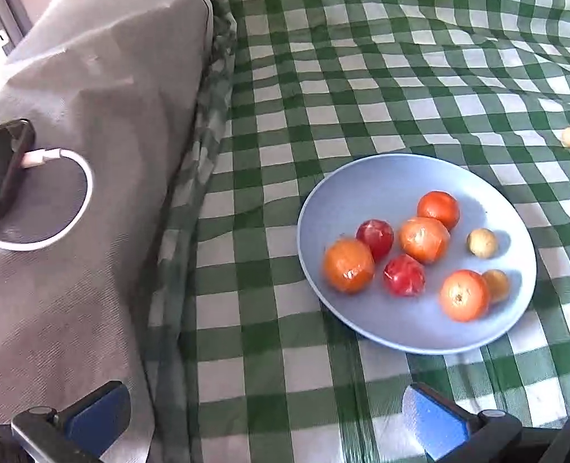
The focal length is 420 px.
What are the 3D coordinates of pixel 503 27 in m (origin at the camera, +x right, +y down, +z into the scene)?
(0.367, -0.354, 0.580)

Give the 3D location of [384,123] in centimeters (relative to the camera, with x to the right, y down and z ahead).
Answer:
(11.2, -12.4, 45.7)

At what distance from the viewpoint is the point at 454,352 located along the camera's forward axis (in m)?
0.25

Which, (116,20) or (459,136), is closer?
(116,20)

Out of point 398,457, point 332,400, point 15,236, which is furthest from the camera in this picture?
point 332,400

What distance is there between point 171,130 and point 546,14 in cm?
64.7

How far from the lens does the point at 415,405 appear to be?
4.86 inches

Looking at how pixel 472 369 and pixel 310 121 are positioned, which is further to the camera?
pixel 310 121

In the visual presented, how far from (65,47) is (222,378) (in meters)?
0.30

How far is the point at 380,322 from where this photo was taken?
29.0 centimetres

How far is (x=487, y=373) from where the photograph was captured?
0.878ft

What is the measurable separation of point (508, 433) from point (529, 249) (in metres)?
0.27

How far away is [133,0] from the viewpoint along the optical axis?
1.244ft

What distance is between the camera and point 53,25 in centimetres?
34.2

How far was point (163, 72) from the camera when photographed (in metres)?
0.36

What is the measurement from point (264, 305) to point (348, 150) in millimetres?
196

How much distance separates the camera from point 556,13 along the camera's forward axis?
0.54 meters

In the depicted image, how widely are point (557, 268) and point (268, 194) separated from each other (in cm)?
27.6

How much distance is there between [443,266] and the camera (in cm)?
32.1

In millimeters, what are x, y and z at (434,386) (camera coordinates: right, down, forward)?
(105, 104, 264)

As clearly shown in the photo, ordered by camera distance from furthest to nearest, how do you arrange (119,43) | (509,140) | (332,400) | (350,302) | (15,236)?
(509,140), (119,43), (350,302), (332,400), (15,236)

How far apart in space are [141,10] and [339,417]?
16.09 inches

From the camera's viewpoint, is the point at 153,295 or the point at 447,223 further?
the point at 447,223
